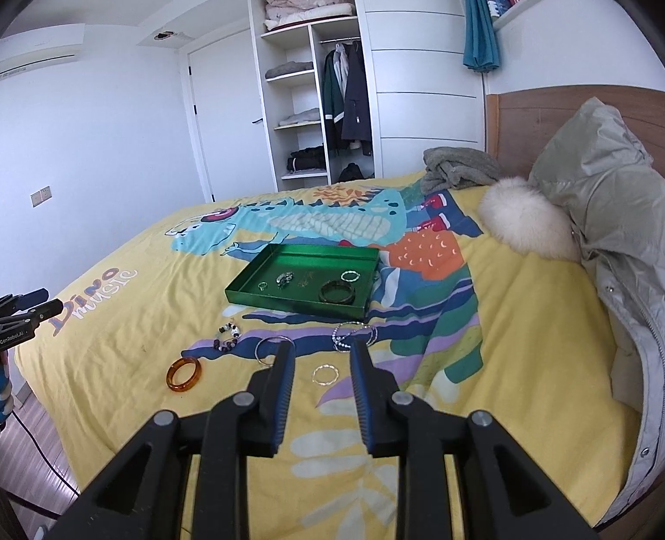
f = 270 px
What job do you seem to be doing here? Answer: I seem to be sorting bracelets into or out of the tray on the bed.
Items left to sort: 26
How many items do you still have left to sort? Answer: I have 26 items left to sort.
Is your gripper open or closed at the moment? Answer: My gripper is open, with a clear gap between its jaws.
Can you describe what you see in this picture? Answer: I see a bed with a yellow cartoon-print cover, holding a green tray and several bracelets or rings, with a grey jacket on the right, an open wardrobe behind, and black gripper jaws in front.
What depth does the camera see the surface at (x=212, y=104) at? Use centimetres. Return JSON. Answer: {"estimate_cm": 209.1}
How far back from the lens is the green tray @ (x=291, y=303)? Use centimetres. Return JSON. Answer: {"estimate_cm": 50.6}
